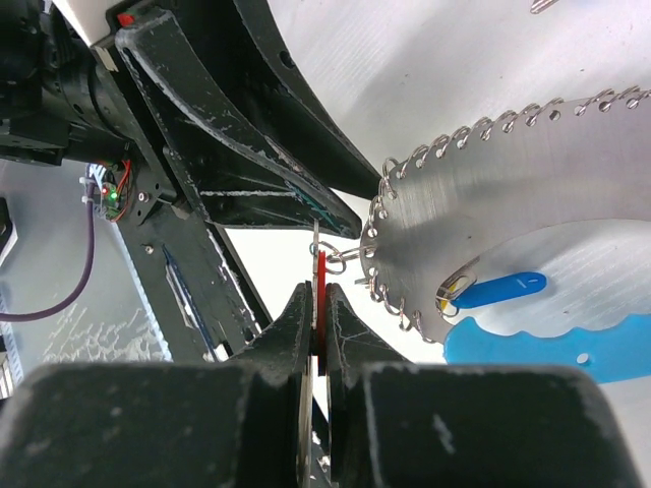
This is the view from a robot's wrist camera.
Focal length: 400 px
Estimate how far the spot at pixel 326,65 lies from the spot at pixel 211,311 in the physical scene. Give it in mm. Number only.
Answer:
224
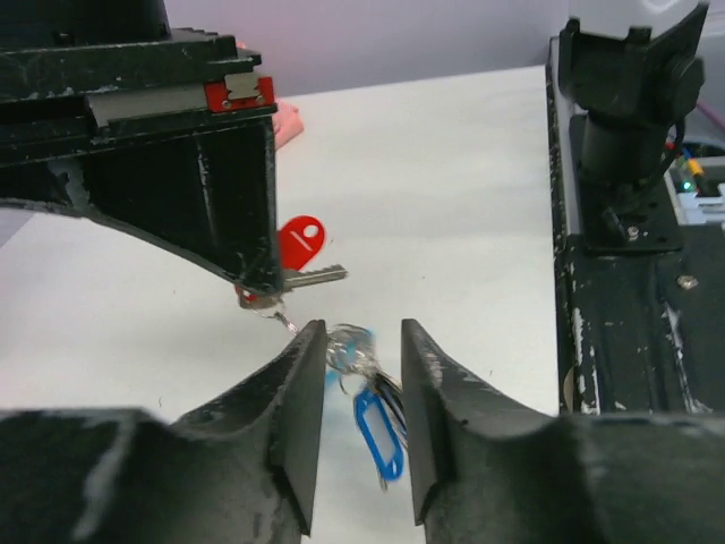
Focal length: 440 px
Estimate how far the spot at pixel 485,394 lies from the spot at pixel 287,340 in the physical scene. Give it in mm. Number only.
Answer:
306
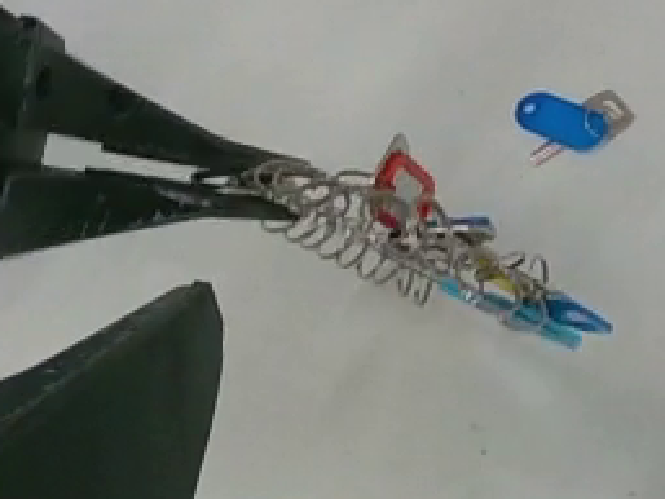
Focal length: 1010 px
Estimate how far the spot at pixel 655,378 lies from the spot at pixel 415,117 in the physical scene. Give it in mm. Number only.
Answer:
181
